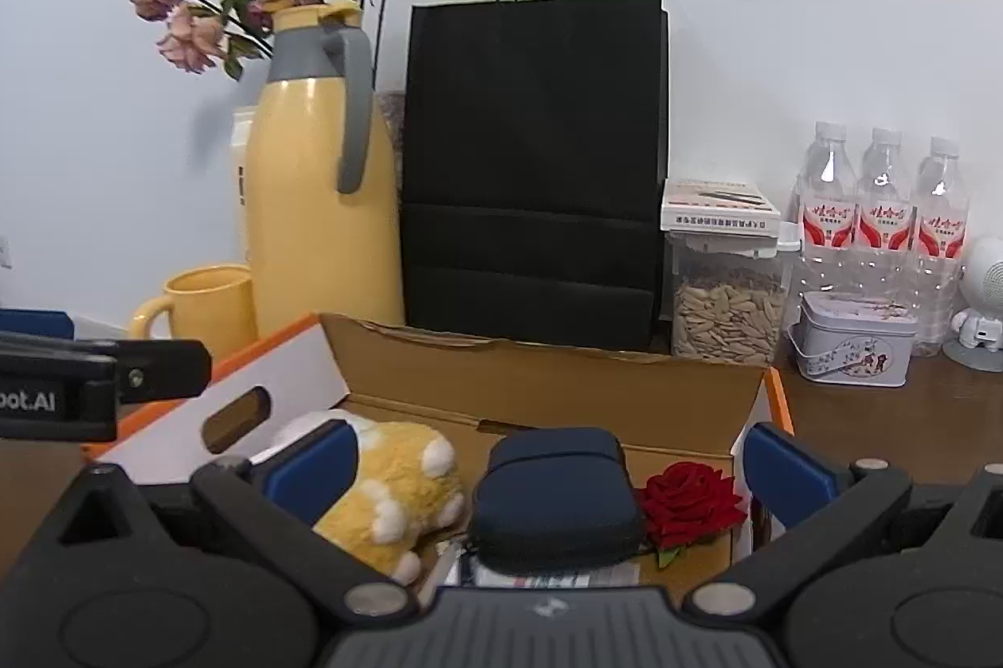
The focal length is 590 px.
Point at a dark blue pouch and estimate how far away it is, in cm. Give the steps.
Pixel: (556, 496)
Edge pixels: (471, 509), (639, 505)
Apparent span = sqrt((639 - 471)**2 + (509 - 505)**2) = 168 px
Physical span ~ 6.7 cm
Depth = focal length * physical span / apparent span = 590 * 6.7 / 168 = 23.5 cm
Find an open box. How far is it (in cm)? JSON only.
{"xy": [552, 388], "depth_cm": 38.6}
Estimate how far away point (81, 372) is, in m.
0.111
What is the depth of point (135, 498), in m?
0.066
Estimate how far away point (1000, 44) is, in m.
0.460
